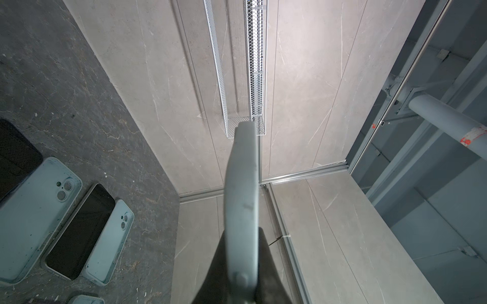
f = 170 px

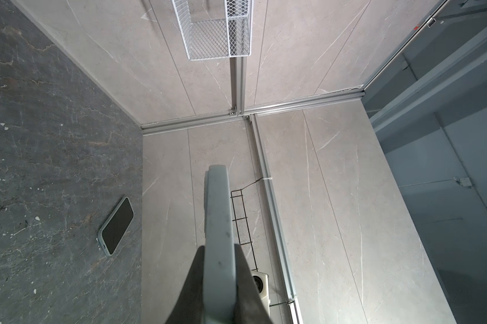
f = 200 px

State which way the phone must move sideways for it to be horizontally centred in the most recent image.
Right.
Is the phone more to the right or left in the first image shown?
Left.
